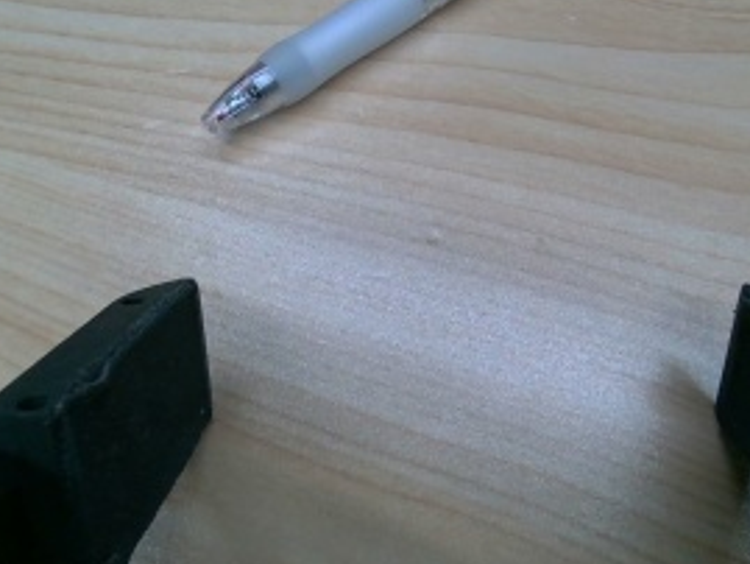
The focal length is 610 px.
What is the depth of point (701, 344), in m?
0.106
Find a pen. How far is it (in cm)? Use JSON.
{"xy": [358, 34], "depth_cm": 12.8}
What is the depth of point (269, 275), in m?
0.112
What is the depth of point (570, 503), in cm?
9.5
